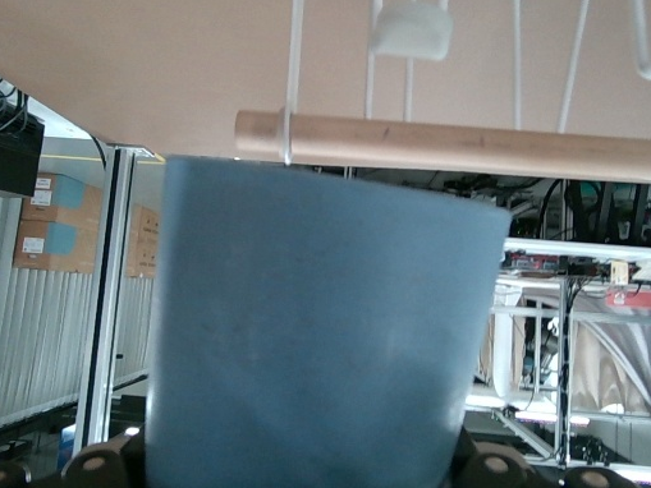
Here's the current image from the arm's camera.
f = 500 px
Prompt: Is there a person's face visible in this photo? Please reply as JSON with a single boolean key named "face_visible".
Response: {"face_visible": false}

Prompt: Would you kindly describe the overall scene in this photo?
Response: A large blue-grey, cup-like object fills the middle of the view, with dark gripper parts along the bottom edge. Above it are a light wooden rod and several white wire pieces against a plain tan surface. The background shows metal framing, cables and stacked cardboard boxes in what looks like a workshop or lab.

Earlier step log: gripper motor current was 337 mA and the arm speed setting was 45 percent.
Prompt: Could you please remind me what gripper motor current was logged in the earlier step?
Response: The logged gripper motor current was 337 mA.

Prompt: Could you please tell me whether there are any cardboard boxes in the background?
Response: Yes, there are cardboard boxes in the background on the left.

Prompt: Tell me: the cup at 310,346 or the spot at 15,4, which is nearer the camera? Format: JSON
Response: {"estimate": "cup at 310,346"}

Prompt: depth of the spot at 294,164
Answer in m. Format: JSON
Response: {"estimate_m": 0.174}

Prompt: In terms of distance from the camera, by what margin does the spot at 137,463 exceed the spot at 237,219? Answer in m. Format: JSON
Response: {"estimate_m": 0.026}

